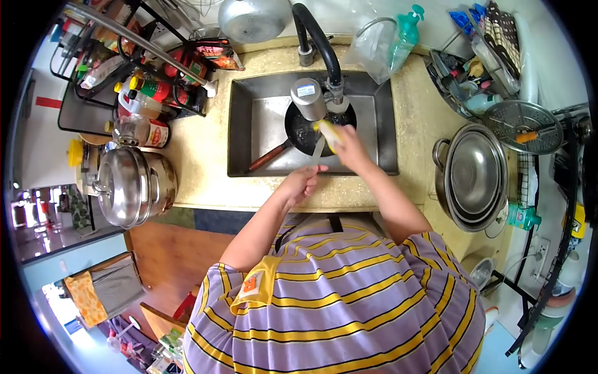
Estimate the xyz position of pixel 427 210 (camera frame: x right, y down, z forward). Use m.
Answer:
(0.408, 0.108, 0.544)

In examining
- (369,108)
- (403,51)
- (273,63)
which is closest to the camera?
(403,51)

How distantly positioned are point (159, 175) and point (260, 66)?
50.3cm

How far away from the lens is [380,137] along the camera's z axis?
0.740 metres

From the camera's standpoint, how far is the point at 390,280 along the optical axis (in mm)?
221

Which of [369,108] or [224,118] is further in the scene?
[369,108]

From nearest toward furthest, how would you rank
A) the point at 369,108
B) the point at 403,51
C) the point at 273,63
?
the point at 403,51
the point at 273,63
the point at 369,108

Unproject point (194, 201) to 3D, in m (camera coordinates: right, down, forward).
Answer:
(-0.406, 0.084, 0.621)

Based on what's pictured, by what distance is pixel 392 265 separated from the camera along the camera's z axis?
247 mm

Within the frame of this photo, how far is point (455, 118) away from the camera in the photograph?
1.733 ft

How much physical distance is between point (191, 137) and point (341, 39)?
62.5 centimetres

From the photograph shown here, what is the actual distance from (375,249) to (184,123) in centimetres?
74.1

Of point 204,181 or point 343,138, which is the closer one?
point 343,138

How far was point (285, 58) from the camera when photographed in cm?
56.7

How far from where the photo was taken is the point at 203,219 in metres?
1.479

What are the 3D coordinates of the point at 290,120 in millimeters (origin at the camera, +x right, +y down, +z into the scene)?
(-56, -230, 746)

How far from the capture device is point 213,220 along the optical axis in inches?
57.46

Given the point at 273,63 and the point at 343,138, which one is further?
the point at 273,63

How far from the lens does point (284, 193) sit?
17.41 inches

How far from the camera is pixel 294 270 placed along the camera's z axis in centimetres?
26.9

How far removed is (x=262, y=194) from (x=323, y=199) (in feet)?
0.626

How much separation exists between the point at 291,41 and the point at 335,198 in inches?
21.72

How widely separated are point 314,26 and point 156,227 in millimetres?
2321
